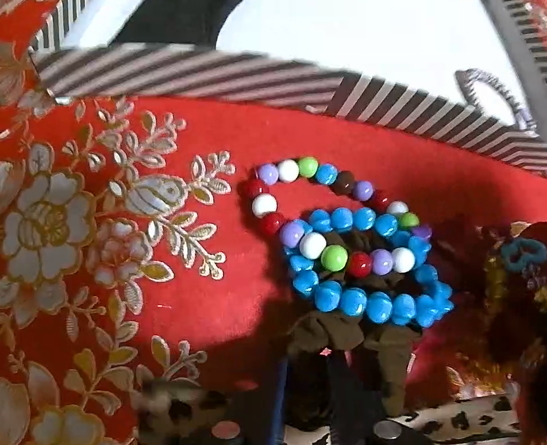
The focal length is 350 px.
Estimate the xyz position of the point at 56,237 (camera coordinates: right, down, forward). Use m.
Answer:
(-0.095, 0.003, 0.133)

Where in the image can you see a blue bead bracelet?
(366, 299)

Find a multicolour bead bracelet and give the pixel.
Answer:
(308, 207)

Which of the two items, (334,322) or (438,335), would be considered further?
(438,335)

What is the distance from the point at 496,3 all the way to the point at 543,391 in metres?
0.346

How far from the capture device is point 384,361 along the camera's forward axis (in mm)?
121

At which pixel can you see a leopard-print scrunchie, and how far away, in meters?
(458, 420), 0.100 meters

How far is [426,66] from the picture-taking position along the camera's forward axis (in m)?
0.200

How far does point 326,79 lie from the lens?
5.67 inches

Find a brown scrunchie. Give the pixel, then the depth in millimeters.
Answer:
(343,334), 118 millimeters

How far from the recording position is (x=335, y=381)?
0.094 meters

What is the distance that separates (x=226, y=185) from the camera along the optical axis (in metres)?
0.152

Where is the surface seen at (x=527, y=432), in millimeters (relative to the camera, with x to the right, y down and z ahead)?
(143, 115, 134)

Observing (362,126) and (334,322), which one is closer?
(334,322)

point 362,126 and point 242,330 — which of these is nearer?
point 242,330

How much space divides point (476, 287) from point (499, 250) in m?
0.022

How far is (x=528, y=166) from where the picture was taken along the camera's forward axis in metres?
0.185

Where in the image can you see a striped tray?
(193, 81)

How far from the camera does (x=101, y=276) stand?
13.1 centimetres

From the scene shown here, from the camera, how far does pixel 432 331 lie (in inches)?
5.66

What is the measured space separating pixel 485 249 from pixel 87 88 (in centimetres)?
20.4

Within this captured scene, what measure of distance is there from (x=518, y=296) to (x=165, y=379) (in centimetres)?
15.6
